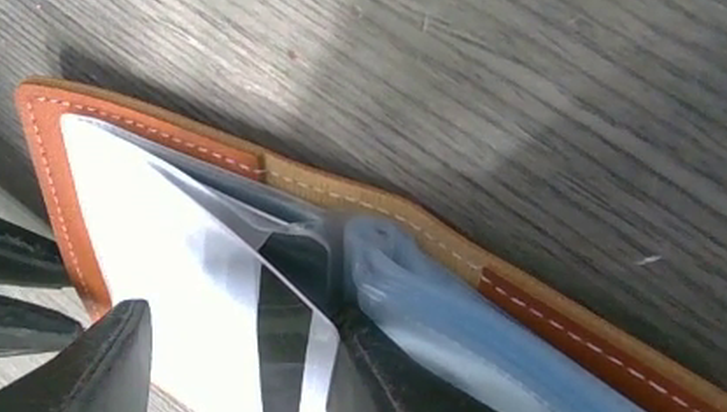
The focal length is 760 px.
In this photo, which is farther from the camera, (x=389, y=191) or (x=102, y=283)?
(x=102, y=283)

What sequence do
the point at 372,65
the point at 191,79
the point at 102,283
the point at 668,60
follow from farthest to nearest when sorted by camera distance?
the point at 102,283
the point at 191,79
the point at 372,65
the point at 668,60

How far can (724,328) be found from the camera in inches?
4.43

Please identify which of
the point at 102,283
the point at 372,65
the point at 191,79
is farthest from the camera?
the point at 102,283

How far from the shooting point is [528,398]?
11.9cm

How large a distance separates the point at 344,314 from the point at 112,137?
5.6 centimetres

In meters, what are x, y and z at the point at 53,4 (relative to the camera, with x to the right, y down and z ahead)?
(-0.062, -0.041, 0.146)

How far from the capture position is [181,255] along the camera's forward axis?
0.490 ft

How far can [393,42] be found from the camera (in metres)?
0.112

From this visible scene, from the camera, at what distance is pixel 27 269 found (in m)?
0.181

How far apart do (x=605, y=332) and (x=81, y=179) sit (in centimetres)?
10.5

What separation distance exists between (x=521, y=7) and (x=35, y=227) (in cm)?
15.5

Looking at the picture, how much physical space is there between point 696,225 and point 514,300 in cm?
2.9

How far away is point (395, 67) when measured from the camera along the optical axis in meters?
0.114

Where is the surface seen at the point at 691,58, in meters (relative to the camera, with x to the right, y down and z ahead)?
(0.037, -0.017, 0.094)

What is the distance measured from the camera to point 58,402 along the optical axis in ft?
0.286

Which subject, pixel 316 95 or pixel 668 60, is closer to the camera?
pixel 668 60

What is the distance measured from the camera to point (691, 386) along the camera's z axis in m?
0.117

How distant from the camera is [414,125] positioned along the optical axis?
119 mm

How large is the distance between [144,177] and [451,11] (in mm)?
69

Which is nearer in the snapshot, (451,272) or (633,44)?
(633,44)

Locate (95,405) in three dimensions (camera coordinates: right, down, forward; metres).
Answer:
(-0.033, 0.025, 0.090)

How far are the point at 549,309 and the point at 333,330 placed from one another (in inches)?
1.43
